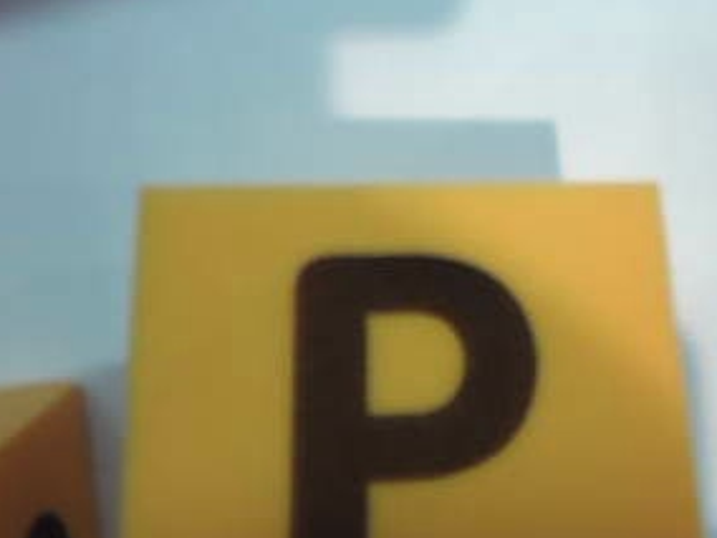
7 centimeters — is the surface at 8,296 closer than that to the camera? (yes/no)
no
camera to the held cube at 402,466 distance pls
9.8 centimeters
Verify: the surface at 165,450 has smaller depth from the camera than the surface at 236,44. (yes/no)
yes
